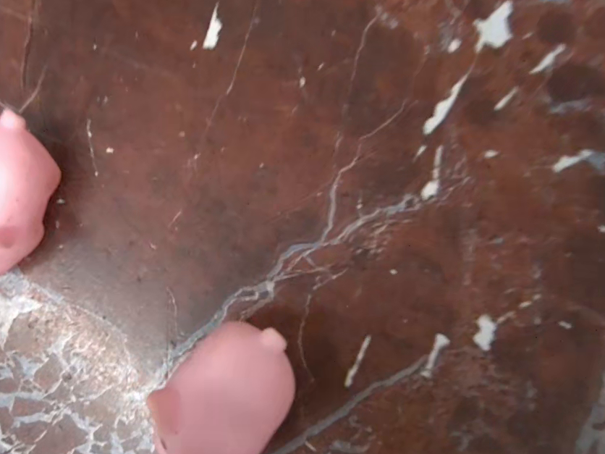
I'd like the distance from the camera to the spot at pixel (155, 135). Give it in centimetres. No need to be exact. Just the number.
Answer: 16
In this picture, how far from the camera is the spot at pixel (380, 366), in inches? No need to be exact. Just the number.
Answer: 6
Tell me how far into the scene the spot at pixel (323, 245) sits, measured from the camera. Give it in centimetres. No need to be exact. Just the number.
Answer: 15
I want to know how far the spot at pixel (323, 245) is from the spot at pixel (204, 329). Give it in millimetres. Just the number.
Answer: 44
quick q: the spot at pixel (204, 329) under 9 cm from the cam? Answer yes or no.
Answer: No
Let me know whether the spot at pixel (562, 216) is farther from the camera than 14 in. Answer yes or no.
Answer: No
